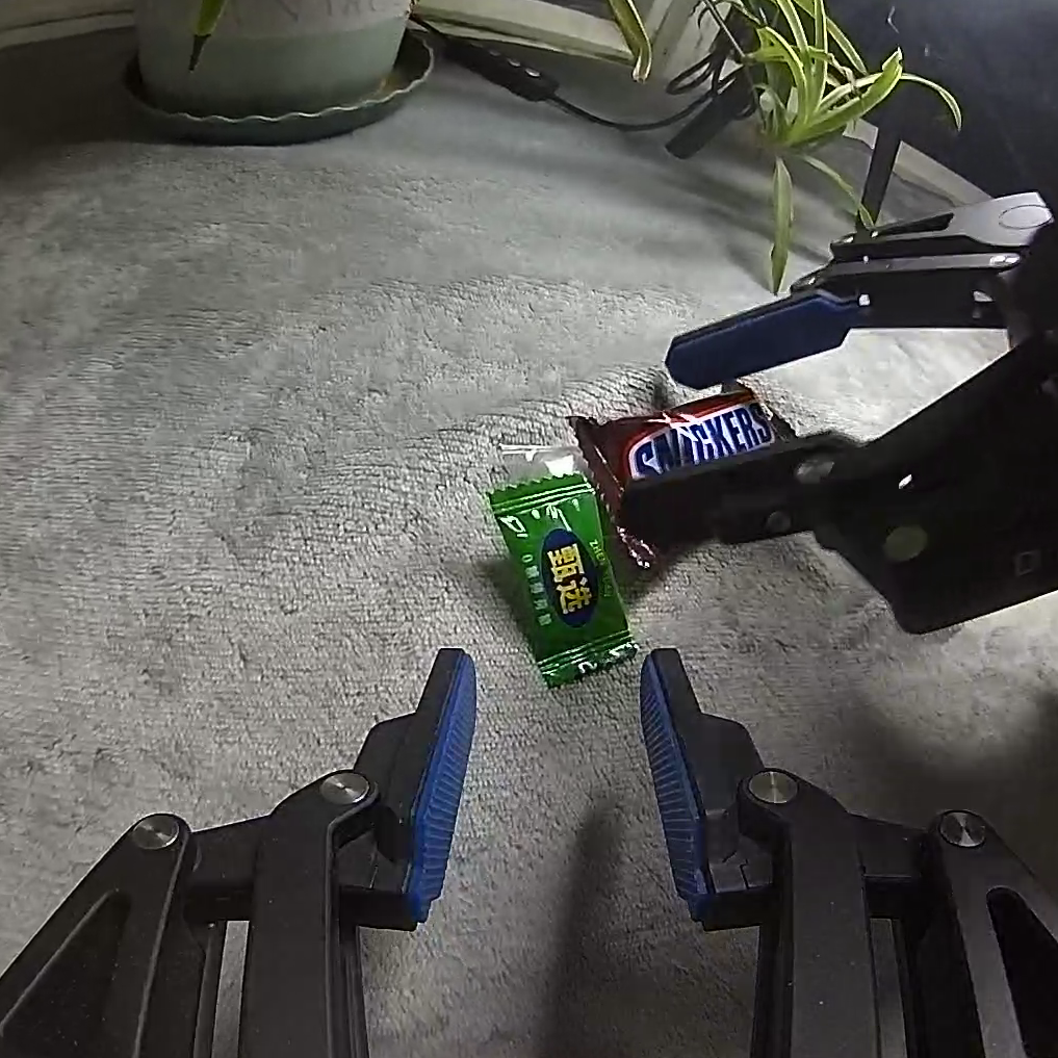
The span of the green packet from edge to edge is 2.0 centimetres.
Measured along its longest side, the green packet is about 4.7 centimetres.
